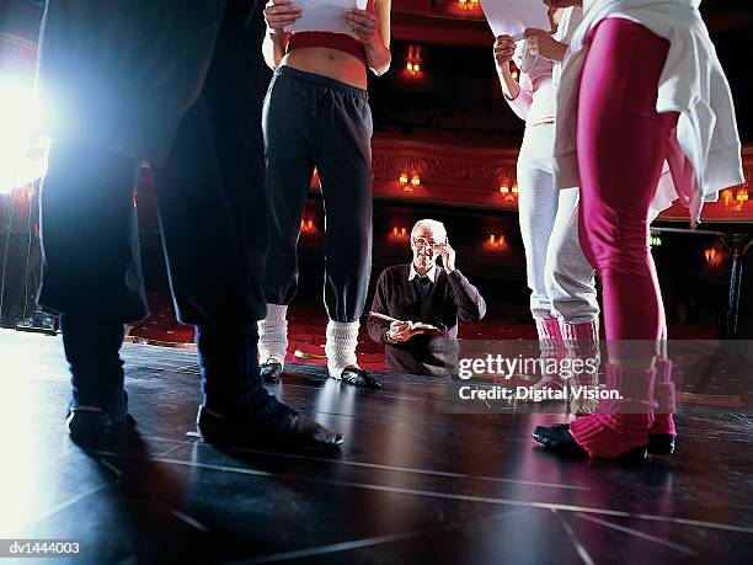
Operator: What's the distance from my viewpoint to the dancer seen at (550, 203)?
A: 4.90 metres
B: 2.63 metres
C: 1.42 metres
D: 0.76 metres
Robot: B
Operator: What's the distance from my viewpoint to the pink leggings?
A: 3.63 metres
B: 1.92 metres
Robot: B
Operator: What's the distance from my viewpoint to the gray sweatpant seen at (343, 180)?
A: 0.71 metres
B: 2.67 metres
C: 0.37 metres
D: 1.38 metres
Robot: B
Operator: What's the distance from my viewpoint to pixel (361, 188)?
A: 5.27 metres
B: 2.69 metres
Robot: B
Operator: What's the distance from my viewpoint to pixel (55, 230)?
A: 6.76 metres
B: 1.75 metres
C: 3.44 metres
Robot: B
